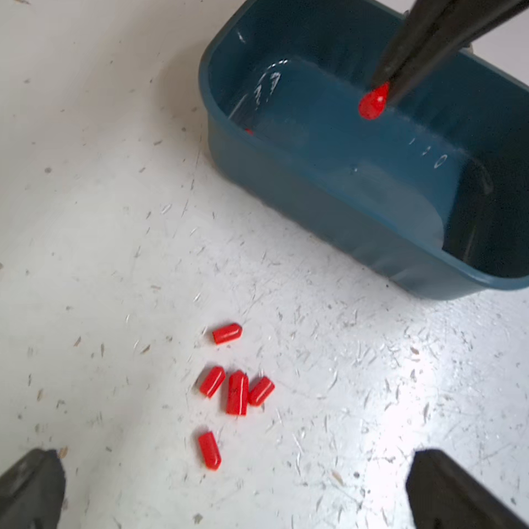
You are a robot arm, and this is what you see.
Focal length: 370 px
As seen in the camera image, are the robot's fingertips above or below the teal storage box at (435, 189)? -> Below
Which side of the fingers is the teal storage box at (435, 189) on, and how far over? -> 16.0 cm to the right
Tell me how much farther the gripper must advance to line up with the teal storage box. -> About 22.7 cm
